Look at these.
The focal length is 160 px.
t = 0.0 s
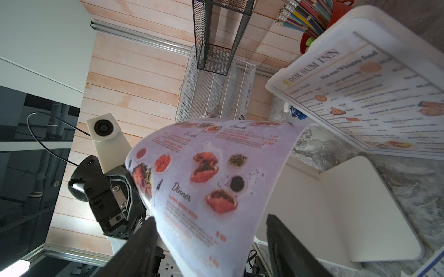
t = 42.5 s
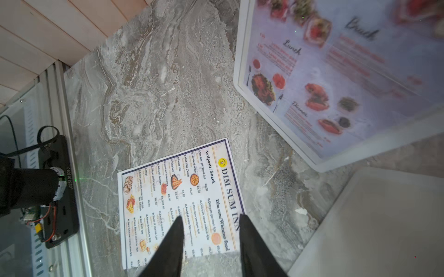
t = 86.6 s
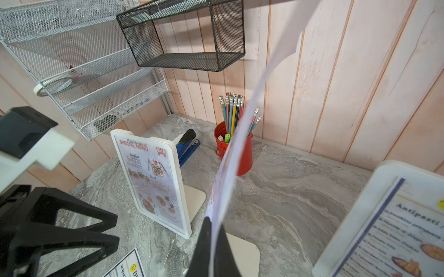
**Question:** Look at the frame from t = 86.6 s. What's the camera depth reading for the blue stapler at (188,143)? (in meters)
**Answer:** 0.51

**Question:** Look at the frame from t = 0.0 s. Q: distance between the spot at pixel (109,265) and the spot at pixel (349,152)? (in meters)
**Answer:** 0.41

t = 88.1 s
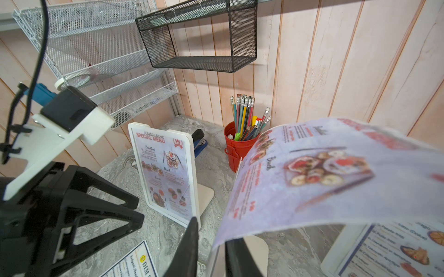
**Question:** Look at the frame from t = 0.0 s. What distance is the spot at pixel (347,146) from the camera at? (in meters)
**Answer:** 0.32

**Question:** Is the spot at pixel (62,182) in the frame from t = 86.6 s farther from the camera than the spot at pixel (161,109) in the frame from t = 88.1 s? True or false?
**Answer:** False

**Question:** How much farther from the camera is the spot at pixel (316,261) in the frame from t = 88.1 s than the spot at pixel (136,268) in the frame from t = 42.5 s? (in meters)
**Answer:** 0.04

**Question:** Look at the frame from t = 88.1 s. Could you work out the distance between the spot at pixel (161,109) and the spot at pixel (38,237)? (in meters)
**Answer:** 0.68

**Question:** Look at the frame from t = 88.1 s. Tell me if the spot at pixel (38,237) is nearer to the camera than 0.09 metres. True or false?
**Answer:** False

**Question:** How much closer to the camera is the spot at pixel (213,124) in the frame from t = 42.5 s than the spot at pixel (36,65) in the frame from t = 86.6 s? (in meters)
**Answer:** 0.18

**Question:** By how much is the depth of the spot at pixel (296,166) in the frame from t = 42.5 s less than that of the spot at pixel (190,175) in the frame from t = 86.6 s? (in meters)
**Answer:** 0.27

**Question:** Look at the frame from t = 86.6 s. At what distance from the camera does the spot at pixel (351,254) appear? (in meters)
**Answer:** 0.20

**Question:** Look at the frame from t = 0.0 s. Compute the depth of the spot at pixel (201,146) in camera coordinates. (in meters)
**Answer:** 0.12

